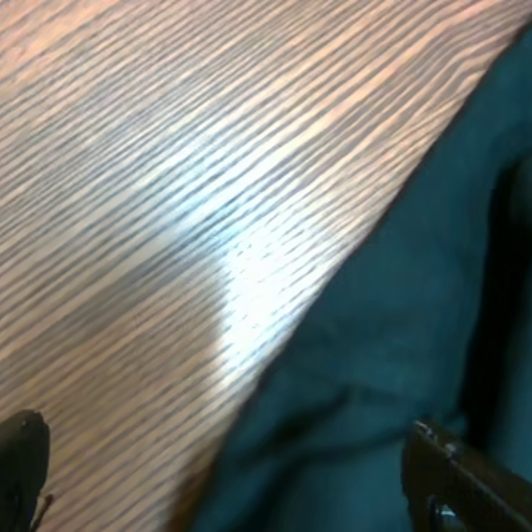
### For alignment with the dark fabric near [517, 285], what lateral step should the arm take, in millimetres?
I'd say 113 millimetres right.

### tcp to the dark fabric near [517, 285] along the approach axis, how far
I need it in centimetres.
About 9.3 centimetres.

